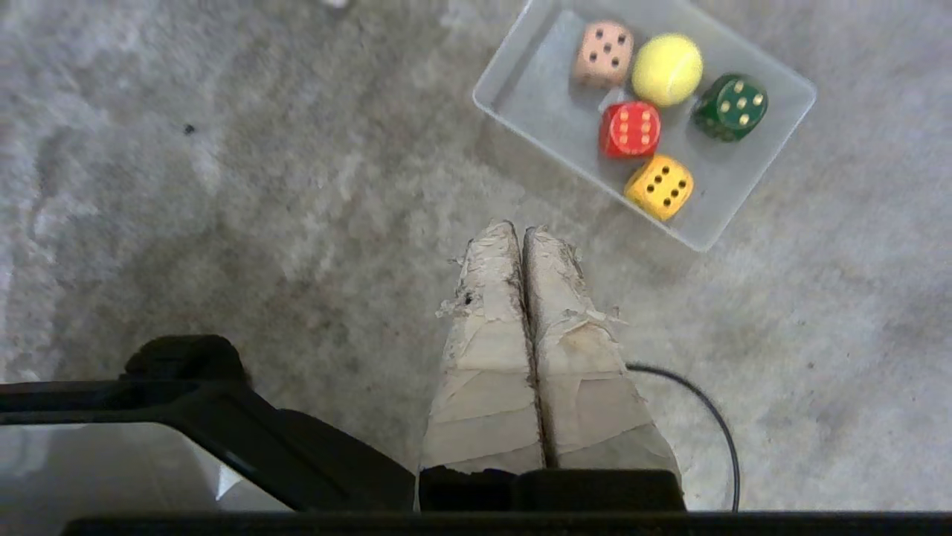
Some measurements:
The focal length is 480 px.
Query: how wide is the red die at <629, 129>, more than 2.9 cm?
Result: yes
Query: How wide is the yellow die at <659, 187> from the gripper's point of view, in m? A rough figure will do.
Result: It's about 0.05 m across.
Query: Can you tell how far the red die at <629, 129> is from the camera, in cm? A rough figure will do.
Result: Approximately 45 cm.
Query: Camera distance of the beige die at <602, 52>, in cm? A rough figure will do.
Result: Roughly 44 cm from the viewpoint.
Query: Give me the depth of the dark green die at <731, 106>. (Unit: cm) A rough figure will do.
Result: Depth: 44 cm.
